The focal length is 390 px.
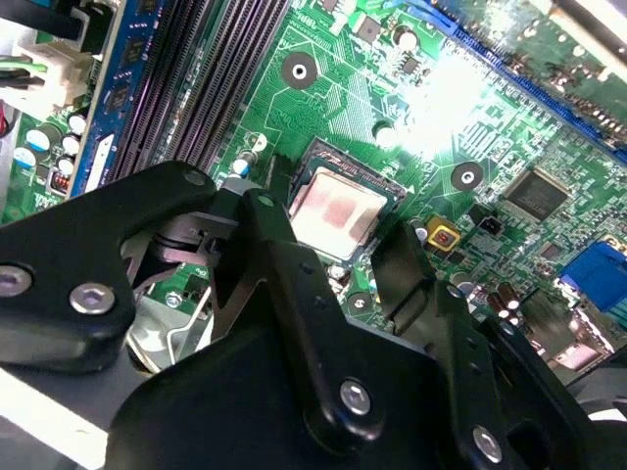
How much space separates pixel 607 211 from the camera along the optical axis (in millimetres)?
157

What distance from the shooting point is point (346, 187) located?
0.489 ft

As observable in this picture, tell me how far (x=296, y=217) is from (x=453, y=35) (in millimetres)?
80

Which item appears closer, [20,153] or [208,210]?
[208,210]

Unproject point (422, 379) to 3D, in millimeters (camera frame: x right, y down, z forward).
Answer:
(25, 33, 86)

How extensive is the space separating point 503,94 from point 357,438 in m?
0.12

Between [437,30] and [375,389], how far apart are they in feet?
0.37

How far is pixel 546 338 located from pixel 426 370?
105 mm

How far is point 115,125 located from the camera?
0.13 metres

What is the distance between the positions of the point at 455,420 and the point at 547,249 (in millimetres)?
123

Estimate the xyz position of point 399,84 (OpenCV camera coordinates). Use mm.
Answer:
(30, -51, 133)

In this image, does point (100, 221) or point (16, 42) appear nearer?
point (100, 221)

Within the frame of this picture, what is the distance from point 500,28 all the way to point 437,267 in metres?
0.11

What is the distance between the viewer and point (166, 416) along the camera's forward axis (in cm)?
5.6

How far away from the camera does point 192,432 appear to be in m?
0.06

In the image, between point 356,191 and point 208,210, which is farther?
point 356,191

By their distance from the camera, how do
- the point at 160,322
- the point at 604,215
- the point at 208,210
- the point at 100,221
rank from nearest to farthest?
1. the point at 100,221
2. the point at 208,210
3. the point at 604,215
4. the point at 160,322

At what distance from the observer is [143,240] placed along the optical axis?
92 millimetres

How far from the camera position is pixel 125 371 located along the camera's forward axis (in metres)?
0.07

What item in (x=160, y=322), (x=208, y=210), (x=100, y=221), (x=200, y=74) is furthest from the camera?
(x=160, y=322)

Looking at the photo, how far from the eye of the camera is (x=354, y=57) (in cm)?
12.9

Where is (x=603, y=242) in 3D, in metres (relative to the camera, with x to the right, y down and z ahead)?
(0.125, 0.005, 0.164)

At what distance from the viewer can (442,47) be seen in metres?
0.13
